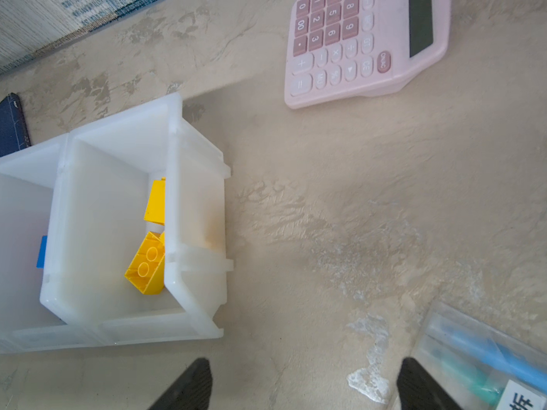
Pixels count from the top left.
Q1. what sideways move puts the gripper in line with the white storage bin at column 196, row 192? A rough figure will do.
A1. Left 9 cm.

Q2. How far is it, along the gripper's heading, from the fingertips to the white storage bin? A rough figure will do.
A2. 14 cm.

